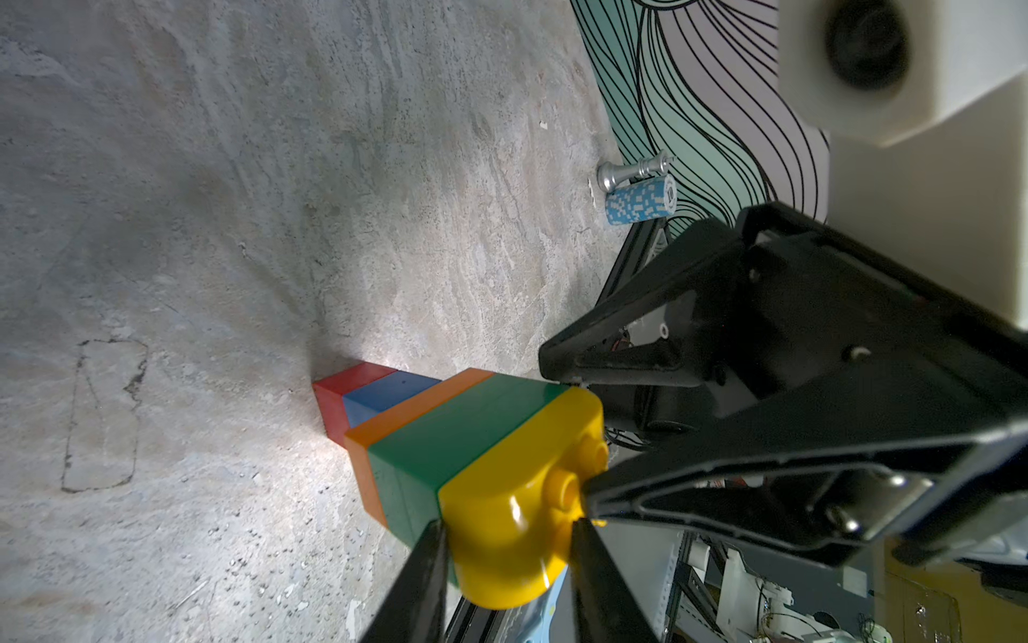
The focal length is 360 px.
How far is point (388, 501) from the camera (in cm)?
11.5
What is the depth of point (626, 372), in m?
0.142
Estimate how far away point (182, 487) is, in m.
0.159
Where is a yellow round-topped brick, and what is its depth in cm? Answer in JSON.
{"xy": [512, 501], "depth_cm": 8.6}
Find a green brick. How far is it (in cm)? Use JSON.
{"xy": [419, 456], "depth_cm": 10.6}
